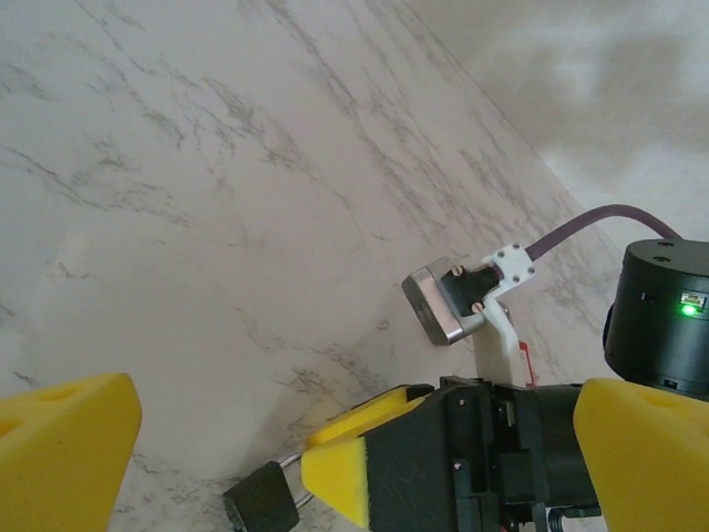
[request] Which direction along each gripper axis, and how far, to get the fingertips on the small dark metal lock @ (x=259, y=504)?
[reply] Left by 4.5 cm, down by 12.2 cm, forward by 4.9 cm
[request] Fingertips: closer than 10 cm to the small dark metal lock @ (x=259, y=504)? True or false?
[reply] False
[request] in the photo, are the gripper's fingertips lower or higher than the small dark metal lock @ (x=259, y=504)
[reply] Higher
